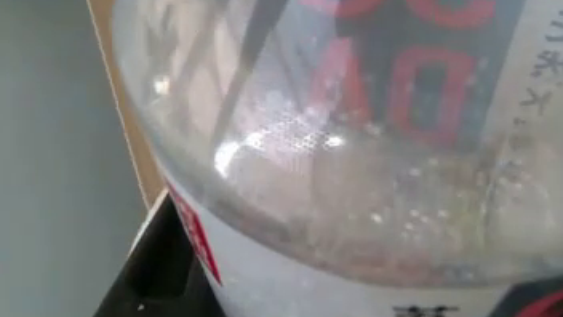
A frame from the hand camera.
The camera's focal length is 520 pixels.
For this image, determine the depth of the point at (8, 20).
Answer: 1.55 meters
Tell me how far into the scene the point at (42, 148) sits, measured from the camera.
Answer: 1.30 meters
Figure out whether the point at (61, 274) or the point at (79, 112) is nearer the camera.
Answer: The point at (61, 274)
